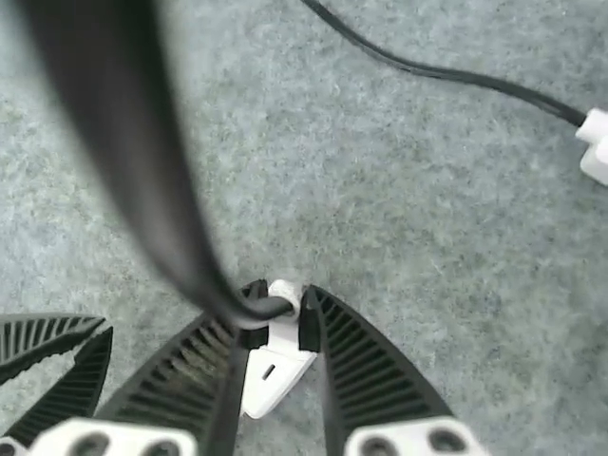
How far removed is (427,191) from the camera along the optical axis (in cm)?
18.1

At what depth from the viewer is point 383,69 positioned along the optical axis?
0.19 meters

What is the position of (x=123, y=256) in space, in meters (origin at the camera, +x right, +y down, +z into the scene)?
(-0.091, 0.013, 0.206)

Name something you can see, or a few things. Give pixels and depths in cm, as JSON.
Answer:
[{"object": "white plug", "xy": [271, 365], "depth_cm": 16.2}]

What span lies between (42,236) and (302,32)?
0.17m

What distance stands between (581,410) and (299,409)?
0.11 metres

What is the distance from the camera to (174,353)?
0.10 metres

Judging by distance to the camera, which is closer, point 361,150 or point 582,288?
point 582,288

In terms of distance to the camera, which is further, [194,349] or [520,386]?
[520,386]

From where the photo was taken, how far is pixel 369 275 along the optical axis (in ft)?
0.59

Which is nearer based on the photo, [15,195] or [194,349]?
[194,349]

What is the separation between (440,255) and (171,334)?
0.12 meters

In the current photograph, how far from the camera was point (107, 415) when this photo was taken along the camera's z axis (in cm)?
7.8

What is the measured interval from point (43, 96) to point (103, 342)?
147mm

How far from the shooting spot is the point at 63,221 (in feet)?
0.71

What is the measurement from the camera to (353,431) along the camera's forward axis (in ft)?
0.26

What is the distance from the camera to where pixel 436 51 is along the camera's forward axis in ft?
0.62

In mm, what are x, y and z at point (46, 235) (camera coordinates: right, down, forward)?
(-135, 3, 217)
